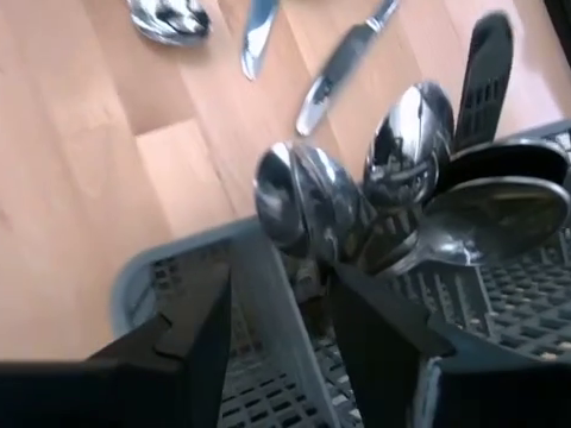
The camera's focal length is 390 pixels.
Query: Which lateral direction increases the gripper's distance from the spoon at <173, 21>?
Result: right
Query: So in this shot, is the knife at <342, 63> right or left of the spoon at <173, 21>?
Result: right
